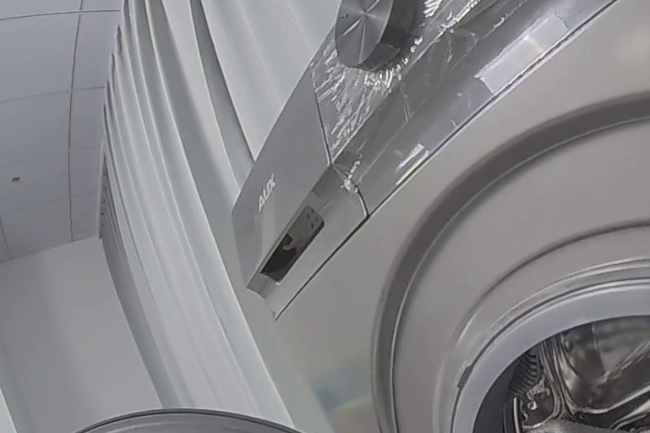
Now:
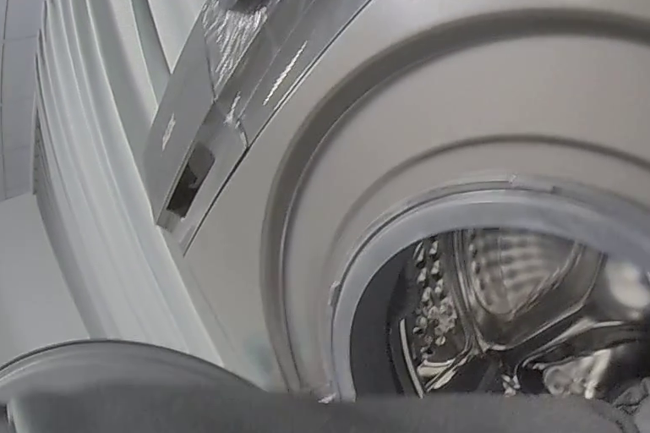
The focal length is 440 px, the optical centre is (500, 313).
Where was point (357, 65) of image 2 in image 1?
[512, 135]
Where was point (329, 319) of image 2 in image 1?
[452, 399]
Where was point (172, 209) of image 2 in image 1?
[267, 272]
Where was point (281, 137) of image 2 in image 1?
[410, 207]
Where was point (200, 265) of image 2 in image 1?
[297, 333]
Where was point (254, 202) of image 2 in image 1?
[371, 273]
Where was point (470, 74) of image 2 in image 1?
[648, 151]
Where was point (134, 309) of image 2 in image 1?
[200, 358]
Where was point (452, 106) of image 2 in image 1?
[624, 184]
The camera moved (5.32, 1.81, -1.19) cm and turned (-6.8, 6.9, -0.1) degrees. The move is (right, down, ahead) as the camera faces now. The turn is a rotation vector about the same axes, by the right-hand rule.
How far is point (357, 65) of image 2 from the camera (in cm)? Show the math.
Match in image 1: (512, 135)
Lens distortion: too large to triangulate
Estimated depth ≈ 19.2 cm
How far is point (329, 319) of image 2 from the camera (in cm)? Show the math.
Match in image 1: (452, 399)
Lens distortion: too large to triangulate
Estimated depth ≈ 29.8 cm
